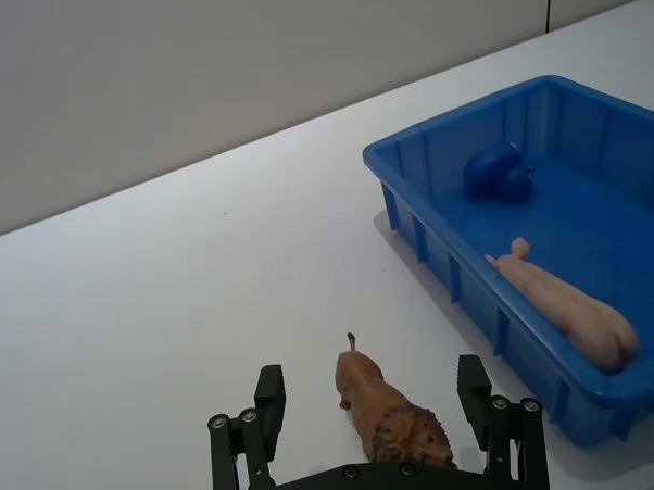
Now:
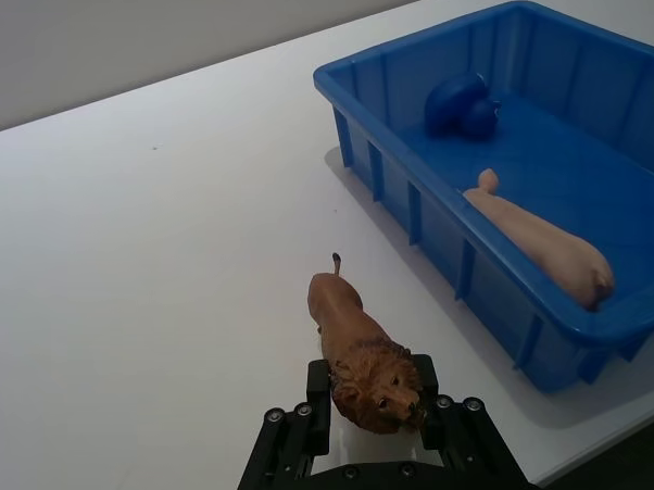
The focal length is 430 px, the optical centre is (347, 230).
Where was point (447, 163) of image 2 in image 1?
[485, 225]
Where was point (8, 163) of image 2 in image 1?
[103, 227]
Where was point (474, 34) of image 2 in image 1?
[506, 107]
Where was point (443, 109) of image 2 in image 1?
[480, 176]
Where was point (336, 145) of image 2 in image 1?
[384, 209]
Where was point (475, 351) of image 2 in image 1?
hidden
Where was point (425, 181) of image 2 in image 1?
[461, 255]
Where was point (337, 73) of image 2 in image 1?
[383, 150]
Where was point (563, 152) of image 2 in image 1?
[596, 213]
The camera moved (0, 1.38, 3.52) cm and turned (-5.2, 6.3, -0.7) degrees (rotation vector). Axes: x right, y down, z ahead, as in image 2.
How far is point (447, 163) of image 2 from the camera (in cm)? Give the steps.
Same point in image 1: (485, 225)
Lens distortion: small
Corrected for the turn = (485, 225) rotated by (5.2, -6.3, 0.7) degrees = (435, 188)
Shift in y = 188 − 163 = 25 px
Pixels from centre = 188 − 230 = -42 px
Depth = (focal length × move down − pixels from centre × move ahead) ÷ shift = (430 × 1.38 − (-42) × 3.52) ÷ 25 = (593.4 − (-147.84)) ÷ 25 = 741.24 ÷ 25 = 29.6 cm
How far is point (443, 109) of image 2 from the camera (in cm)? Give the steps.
Same point in image 1: (480, 176)
Lens distortion: small
Corrected for the turn = (480, 176) rotated by (5.2, -6.3, 0.7) degrees = (432, 139)
Shift in y = 139 − 109 = 30 px
Pixels from centre = 139 − 230 = -91 px
Depth = (focal length × move down − pixels from centre × move ahead) ÷ shift = (430 × 1.38 − (-91) × 3.52) ÷ 30 = (593.4 − (-320.32)) ÷ 30 = 913.72 ÷ 30 = 30.5 cm
